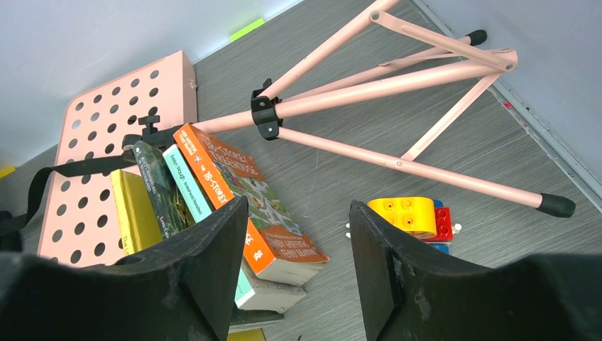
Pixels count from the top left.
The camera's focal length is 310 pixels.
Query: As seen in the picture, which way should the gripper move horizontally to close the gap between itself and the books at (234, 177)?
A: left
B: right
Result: A: left
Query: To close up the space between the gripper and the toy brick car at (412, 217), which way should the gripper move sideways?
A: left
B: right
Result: B: right
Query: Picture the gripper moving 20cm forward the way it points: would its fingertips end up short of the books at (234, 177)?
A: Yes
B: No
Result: B: No
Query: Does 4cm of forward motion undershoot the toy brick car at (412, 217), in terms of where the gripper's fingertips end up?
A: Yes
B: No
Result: A: Yes
